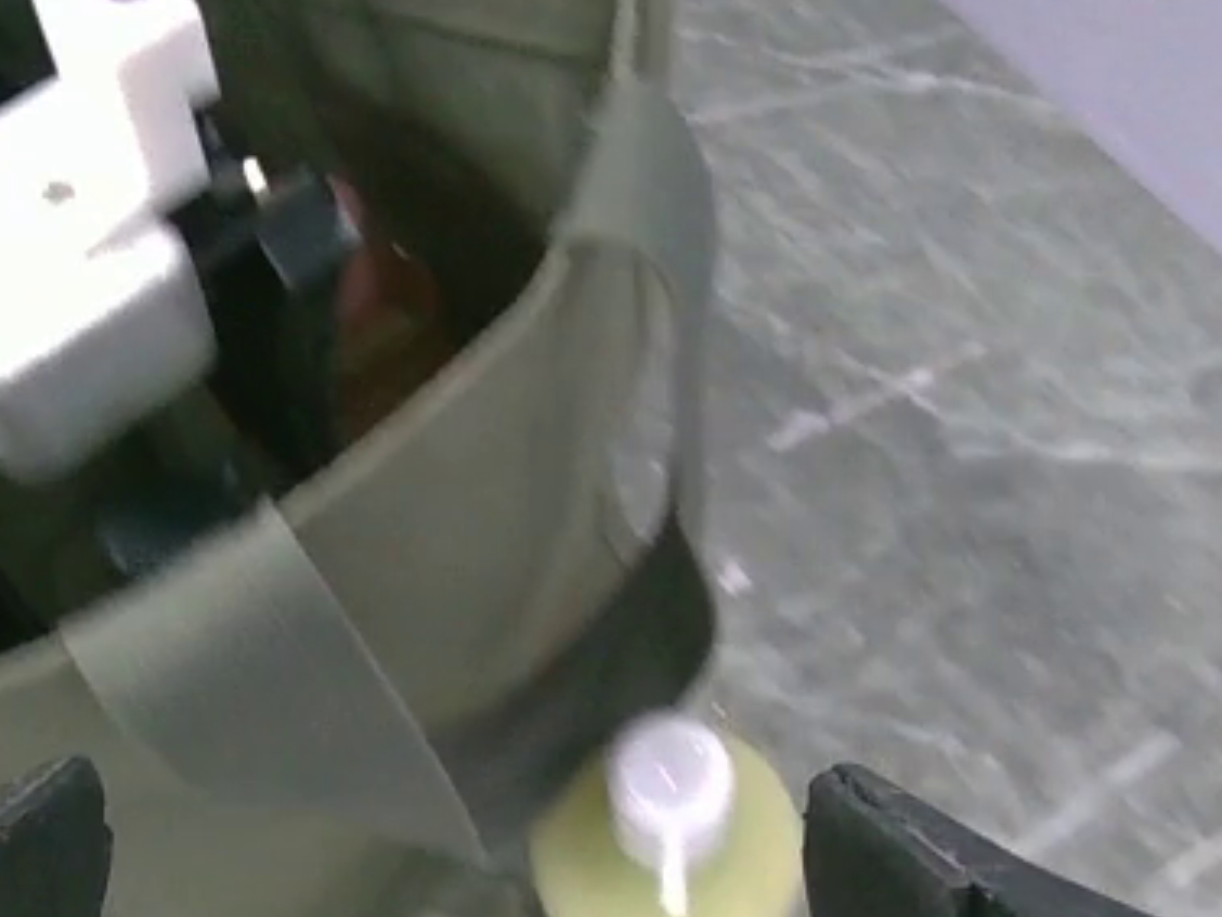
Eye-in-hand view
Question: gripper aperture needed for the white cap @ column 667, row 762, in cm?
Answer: 3.0 cm

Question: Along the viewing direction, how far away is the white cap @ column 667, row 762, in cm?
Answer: 31.0 cm

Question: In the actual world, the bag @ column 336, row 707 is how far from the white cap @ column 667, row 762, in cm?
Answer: 11.1 cm

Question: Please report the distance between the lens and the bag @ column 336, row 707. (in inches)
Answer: 8.8 in

